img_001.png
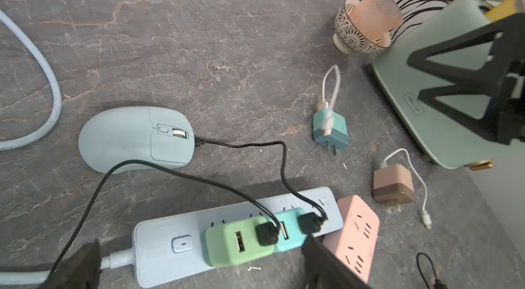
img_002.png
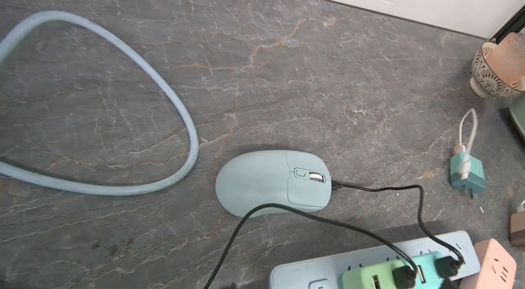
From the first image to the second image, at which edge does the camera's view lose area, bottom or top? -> bottom
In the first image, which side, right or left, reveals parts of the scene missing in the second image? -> right
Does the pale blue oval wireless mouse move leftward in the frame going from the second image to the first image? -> yes
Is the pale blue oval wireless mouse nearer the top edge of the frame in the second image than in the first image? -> no
